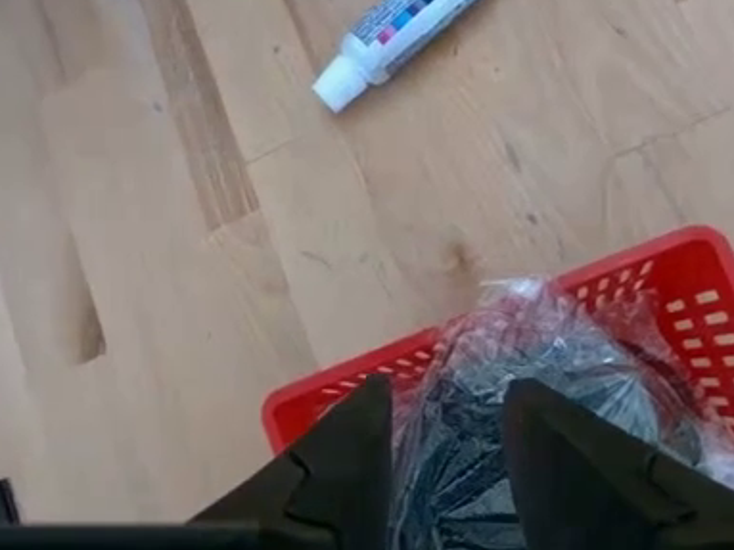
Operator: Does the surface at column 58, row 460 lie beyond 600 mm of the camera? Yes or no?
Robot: no
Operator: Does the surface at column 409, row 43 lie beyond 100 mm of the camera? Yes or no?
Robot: yes
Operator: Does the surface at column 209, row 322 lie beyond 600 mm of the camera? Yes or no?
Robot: no
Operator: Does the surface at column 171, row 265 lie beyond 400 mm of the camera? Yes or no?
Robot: no
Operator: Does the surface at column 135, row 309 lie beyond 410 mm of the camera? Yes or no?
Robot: no
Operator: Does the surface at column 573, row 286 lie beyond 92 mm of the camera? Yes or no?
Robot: yes
